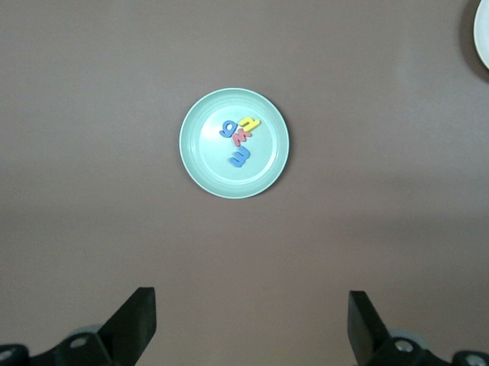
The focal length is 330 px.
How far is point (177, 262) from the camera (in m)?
0.65
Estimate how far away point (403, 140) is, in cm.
60.7
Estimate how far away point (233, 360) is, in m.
0.68
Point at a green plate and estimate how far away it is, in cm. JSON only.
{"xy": [235, 162], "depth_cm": 61.6}
